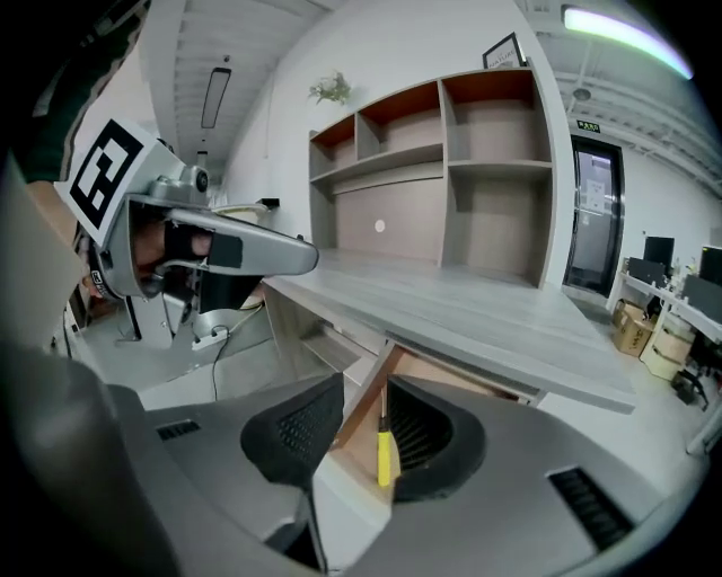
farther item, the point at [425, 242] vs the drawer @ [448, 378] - The point at [425, 242]
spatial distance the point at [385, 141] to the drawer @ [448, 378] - 80 centimeters
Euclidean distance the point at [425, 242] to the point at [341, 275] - 37 centimeters
